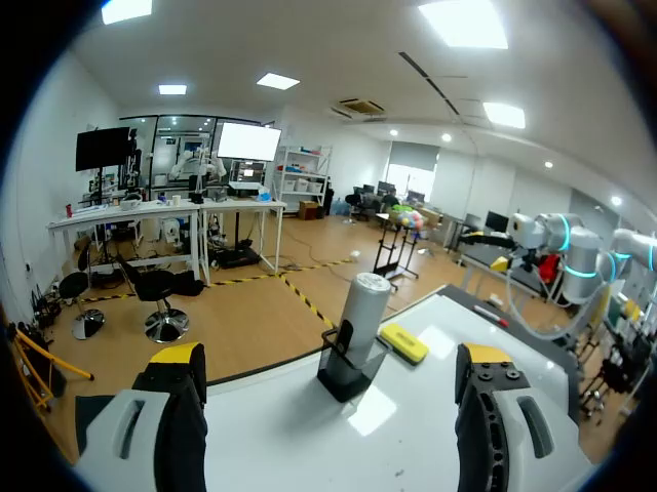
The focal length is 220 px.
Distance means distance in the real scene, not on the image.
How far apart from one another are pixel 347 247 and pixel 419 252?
4.902ft

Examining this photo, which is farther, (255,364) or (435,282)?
(435,282)

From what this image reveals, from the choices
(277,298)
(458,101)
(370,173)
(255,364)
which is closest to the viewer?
(255,364)

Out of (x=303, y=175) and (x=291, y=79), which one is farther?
(x=303, y=175)

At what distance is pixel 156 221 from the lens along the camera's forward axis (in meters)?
2.359

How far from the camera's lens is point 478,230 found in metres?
3.807

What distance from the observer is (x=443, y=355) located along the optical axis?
0.405 meters

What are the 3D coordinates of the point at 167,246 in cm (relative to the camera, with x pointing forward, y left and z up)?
(225.1, 218.0, 9.5)

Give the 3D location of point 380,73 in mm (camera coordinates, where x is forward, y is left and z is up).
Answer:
(2042, -604, 2344)

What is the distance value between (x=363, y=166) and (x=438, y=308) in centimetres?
563.8

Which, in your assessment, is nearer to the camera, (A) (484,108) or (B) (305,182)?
(A) (484,108)

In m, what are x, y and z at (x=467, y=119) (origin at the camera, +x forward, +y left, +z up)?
(2.632, -2.267, 2.280)

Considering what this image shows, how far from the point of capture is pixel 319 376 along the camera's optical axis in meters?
0.310

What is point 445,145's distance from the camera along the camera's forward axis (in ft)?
13.549

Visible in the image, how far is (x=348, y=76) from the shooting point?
229.6cm

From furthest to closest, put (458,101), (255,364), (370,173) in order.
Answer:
(370,173)
(458,101)
(255,364)

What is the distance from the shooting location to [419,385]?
12.70 inches

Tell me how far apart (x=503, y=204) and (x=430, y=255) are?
201.4 cm

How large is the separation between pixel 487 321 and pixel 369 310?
0.574 m

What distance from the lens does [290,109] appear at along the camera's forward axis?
3.944m

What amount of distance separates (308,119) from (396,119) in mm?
1969

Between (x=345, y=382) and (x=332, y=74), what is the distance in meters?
3.378

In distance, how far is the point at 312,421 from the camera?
0.782 ft
